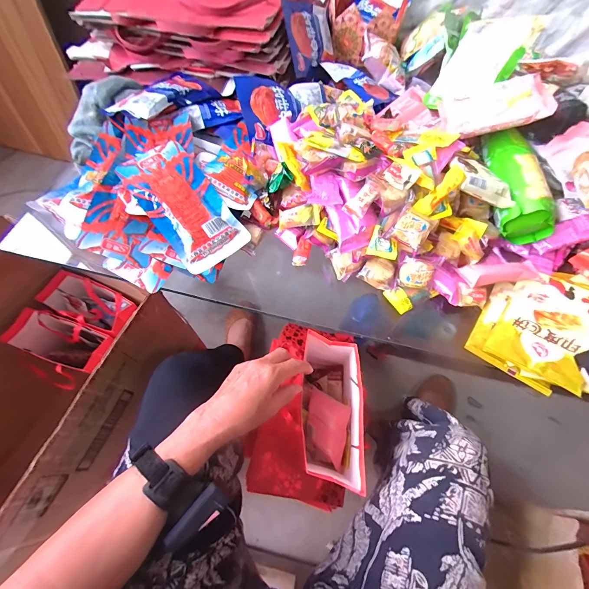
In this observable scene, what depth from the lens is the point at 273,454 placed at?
2.059 ft

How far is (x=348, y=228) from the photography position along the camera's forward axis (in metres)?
0.416

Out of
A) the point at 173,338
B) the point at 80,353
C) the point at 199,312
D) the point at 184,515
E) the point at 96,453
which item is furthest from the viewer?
the point at 199,312

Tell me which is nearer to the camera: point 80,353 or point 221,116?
point 221,116

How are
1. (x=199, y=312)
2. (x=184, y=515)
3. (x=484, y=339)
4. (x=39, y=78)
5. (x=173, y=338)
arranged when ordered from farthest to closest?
(x=39, y=78) > (x=199, y=312) > (x=173, y=338) > (x=484, y=339) > (x=184, y=515)

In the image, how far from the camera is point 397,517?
0.356 meters

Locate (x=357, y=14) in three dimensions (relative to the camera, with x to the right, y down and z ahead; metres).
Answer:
(0.126, -0.558, 0.618)

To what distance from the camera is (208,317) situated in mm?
1002

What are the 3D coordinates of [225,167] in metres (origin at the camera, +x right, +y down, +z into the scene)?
(-0.106, -0.195, 0.476)

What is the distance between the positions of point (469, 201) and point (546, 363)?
0.748ft

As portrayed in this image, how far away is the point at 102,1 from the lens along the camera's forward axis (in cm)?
56.7

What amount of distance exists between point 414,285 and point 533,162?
24.0 cm

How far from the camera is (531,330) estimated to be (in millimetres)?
394

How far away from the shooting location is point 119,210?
17.79 inches

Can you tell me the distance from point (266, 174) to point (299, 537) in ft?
2.508

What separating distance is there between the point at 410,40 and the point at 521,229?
0.484m

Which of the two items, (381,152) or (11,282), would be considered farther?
(11,282)

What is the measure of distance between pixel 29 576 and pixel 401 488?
369mm

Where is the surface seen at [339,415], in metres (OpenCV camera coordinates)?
(0.075, 0.202, 0.517)

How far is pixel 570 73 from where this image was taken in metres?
0.431

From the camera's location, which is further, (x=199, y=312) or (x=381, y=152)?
(x=199, y=312)

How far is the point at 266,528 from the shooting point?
0.698 metres

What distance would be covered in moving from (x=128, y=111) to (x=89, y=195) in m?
0.153
